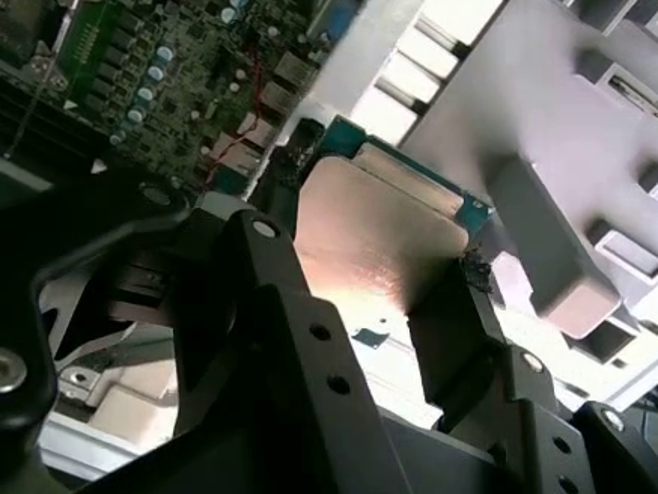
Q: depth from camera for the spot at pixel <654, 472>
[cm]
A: 9.9 cm
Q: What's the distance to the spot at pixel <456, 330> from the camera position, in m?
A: 0.135 m
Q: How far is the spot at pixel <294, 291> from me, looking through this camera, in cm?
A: 9.1 cm
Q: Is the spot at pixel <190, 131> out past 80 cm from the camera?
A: No
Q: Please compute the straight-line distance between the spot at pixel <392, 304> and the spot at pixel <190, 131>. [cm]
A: 23.7 cm
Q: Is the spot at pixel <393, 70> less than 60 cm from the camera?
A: Yes
